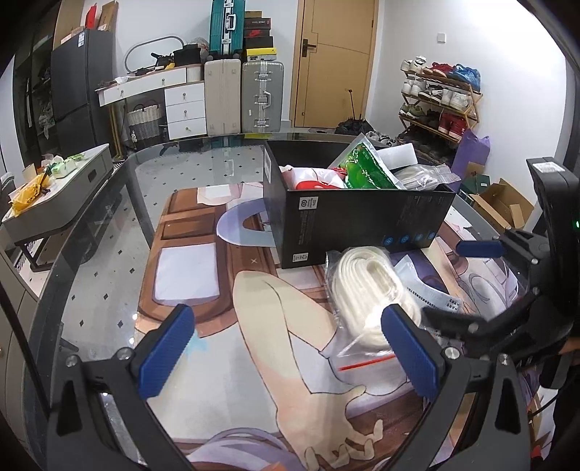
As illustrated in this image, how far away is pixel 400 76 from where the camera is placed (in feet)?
5.284

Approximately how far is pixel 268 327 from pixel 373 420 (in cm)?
9.7

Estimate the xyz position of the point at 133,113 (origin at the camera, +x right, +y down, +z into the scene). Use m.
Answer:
(-1.367, -1.124, 1.364)

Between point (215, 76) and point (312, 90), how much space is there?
111.7cm

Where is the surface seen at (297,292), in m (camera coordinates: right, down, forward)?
(0.007, 0.041, 0.171)

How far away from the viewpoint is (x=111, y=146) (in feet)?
4.949

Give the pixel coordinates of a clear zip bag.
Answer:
[366,286]

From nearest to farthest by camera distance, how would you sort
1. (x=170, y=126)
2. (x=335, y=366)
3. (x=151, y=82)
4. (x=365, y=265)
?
1. (x=335, y=366)
2. (x=365, y=265)
3. (x=151, y=82)
4. (x=170, y=126)

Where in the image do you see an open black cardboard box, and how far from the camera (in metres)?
(363,217), 0.168 metres

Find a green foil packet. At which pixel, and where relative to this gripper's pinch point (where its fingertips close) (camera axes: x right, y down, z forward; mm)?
[366,170], offset (73, -101, 62)

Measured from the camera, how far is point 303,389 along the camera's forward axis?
115mm

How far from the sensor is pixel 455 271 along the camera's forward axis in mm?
197

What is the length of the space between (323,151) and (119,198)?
1.189 feet

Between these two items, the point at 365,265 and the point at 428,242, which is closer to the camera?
the point at 365,265

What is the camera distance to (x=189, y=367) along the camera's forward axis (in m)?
0.117

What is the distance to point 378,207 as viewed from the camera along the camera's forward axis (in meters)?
0.164

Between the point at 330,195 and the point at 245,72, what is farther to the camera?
the point at 245,72

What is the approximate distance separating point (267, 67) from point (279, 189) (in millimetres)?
1823

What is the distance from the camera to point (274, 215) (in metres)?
0.199

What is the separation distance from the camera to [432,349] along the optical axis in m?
0.065

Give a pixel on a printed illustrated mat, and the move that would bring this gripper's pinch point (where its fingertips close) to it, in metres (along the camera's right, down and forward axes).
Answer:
[225, 290], offset (-0.049, 0.004, 0.036)

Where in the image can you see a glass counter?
(109,232)
